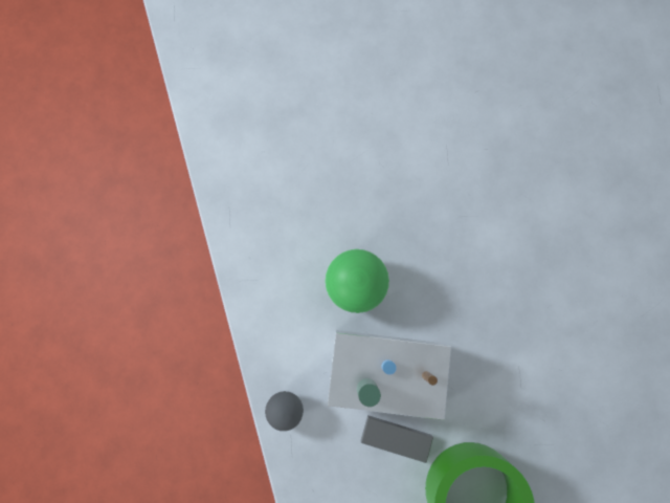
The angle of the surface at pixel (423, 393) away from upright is 90°.
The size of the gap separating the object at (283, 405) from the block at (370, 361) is 2.7 cm.
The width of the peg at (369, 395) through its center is 2.0 cm.
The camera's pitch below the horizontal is 83°.
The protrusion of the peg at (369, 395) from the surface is 3.5 cm.
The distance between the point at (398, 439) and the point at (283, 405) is 12.8 cm.
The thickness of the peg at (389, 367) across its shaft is 1.3 cm.
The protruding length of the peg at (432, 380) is 3.2 cm.
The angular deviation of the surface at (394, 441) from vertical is 90°.
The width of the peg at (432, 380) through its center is 0.9 cm.
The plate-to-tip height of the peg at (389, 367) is 1.2 cm.
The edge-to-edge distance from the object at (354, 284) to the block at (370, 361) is 2.1 cm.
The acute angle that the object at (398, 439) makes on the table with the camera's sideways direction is 17°.
